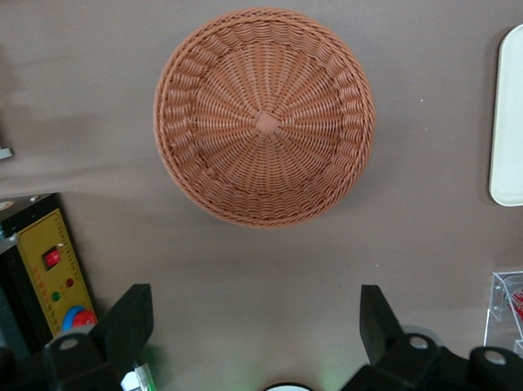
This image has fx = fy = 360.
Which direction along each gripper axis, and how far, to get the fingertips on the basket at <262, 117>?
Left 0.019 m, then up 0.079 m, then forward 0.361 m
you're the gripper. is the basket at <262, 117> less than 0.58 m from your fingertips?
Yes
